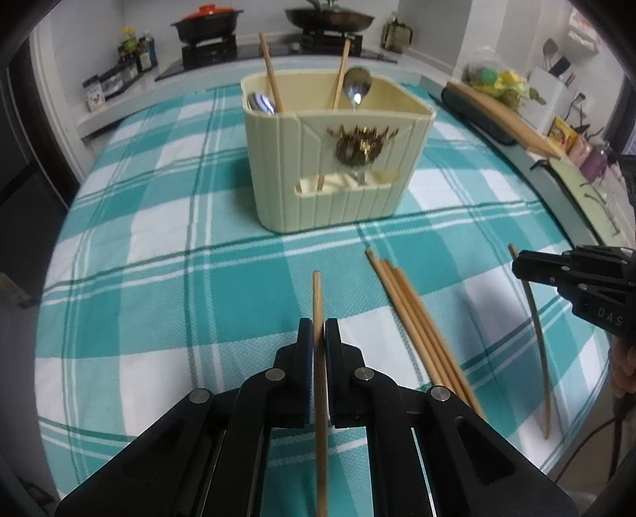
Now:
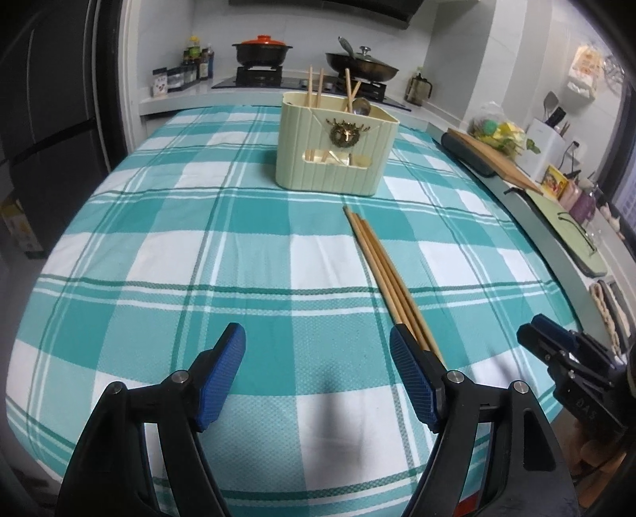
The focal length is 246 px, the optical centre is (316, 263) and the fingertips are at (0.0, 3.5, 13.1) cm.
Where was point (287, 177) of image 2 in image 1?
[276, 220]
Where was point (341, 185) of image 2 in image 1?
[355, 213]
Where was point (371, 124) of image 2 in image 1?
[399, 125]
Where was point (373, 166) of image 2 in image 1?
[399, 179]
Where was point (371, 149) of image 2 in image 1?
[399, 159]
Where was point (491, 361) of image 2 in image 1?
[533, 417]
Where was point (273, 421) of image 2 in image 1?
out of view
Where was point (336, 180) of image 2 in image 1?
[349, 208]
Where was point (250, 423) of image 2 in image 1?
out of view
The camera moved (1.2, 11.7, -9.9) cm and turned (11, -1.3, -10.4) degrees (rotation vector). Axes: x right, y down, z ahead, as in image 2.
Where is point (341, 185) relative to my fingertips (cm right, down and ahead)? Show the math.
Same point in image 1: (355, 213)
Lens distortion: small
With the camera's turn undone = (355, 213) rotated by (-11, 1.3, 10.4) degrees = (364, 269)
Shift in y = 269 - 185 = 84 px
Pixels from centre = 269 - 263 = 6 px
Depth = (focal length × move down - pixels from centre × move ahead) / shift = (246 × 11.7 - 6 × (-9.9)) / 84 = (2878.2 - (-59.4)) / 84 = 2937.6 / 84 = 35.0 cm
Right of the camera ≈ 3.8 cm
Down from the camera ≈ -11.5 cm
From the fingertips = (right, down, depth) - fingertips = (3.8, -11.5, 35.0) - (0.0, 3.5, 13.1) = (3.8, -15.0, 21.9) cm
Between the fingers? no
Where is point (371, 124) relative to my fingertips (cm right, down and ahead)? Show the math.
Same point in image 1: (399, 125)
Lens distortion: too large to triangulate
Estimated depth ≈ 27.1 cm
Right of the camera ≈ 7.0 cm
Down from the camera ≈ -17.7 cm
From the fingertips = (right, down, depth) - fingertips = (7.0, -17.7, 27.1) - (0.0, 3.5, 13.1) = (7.0, -21.2, 14.0) cm
Between the fingers? no
